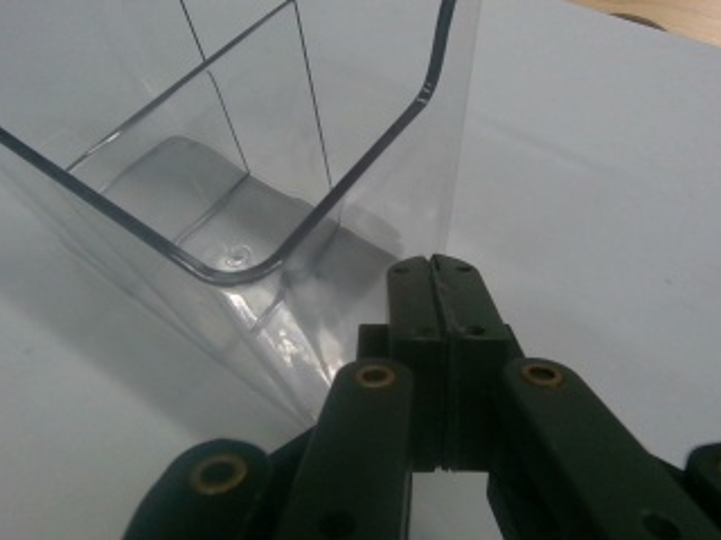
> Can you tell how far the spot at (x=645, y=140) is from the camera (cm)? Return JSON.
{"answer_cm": 17.8}
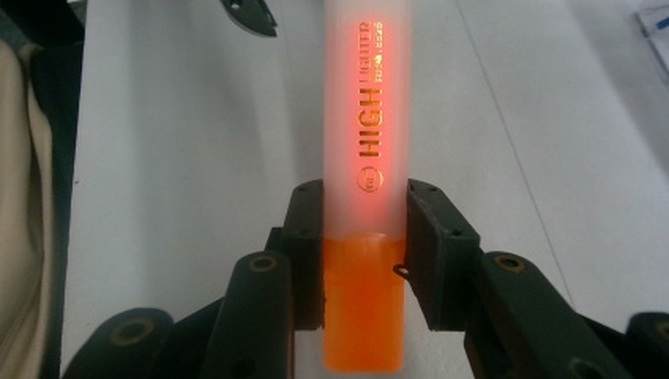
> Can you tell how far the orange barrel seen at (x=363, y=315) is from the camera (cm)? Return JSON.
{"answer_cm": 8.2}
